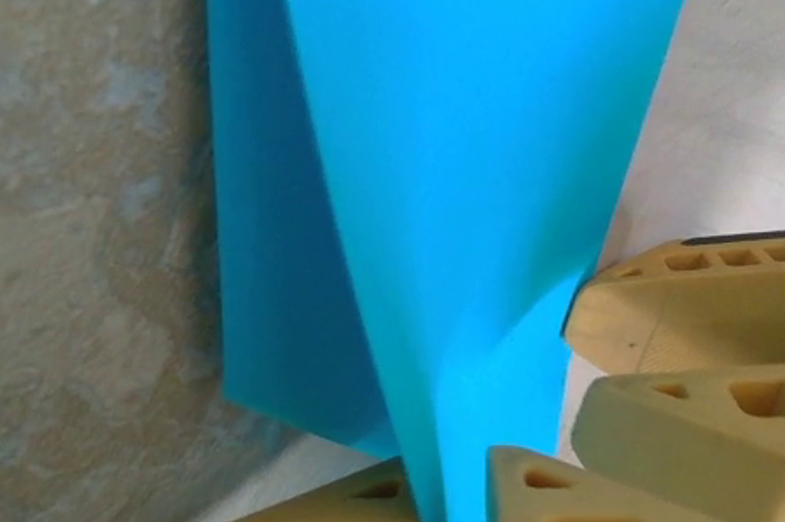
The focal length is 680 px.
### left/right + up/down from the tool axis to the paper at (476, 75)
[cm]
0.2 to the right, 5.0 up

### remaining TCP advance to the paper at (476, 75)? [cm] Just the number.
2.3

